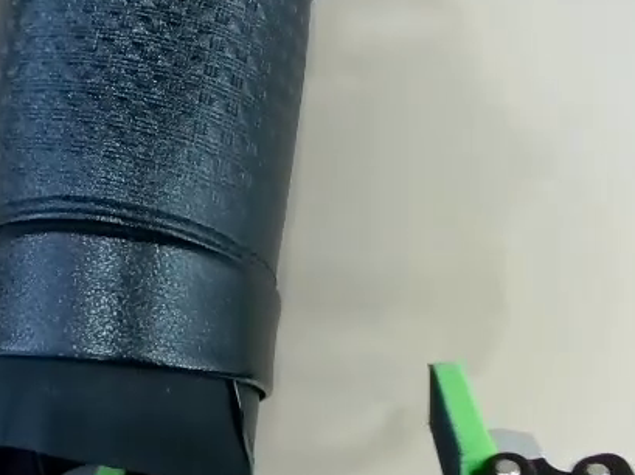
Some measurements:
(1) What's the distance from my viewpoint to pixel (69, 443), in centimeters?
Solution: 8.7
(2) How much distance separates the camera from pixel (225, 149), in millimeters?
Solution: 106
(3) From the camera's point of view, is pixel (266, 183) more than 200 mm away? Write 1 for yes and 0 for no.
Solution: 0
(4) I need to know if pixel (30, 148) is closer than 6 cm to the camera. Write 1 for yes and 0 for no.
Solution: 0
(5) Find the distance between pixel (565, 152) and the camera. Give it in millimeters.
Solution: 182
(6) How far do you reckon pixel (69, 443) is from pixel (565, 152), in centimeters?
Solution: 17.3
